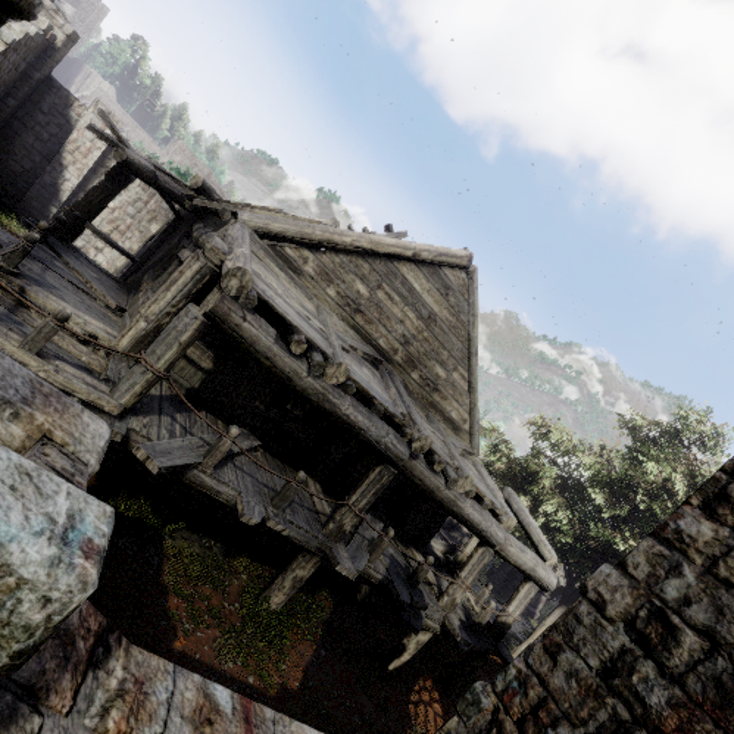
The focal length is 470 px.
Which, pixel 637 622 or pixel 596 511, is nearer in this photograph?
pixel 637 622

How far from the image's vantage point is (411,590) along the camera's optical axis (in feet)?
33.1

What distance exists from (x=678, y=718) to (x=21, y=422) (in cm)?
379

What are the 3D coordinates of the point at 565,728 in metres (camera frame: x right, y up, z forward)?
(1.29, -2.39, 3.10)

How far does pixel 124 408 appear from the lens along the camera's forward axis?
6300 mm

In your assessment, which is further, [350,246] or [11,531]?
[350,246]

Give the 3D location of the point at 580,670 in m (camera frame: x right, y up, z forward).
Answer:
(1.45, -2.09, 3.28)

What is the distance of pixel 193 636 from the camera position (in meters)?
6.98

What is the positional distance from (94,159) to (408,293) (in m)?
18.9

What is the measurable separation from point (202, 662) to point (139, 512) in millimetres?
2982

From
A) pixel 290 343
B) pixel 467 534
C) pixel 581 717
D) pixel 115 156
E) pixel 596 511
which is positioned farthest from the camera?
pixel 467 534

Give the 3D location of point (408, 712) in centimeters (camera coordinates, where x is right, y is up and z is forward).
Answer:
(86, -747, 990)

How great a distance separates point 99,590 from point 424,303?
822cm

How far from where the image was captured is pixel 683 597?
320 cm

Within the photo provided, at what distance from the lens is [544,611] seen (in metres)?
38.9

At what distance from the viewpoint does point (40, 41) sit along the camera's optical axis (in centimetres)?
1750

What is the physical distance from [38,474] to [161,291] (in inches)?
304

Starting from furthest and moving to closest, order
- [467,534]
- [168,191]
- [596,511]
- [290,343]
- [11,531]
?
1. [467,534]
2. [596,511]
3. [168,191]
4. [290,343]
5. [11,531]

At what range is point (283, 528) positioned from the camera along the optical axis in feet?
24.7

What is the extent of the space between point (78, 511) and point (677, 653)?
141 inches

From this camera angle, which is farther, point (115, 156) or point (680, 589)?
point (115, 156)

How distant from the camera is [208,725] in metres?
2.19

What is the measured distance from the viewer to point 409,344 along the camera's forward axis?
36.3 feet
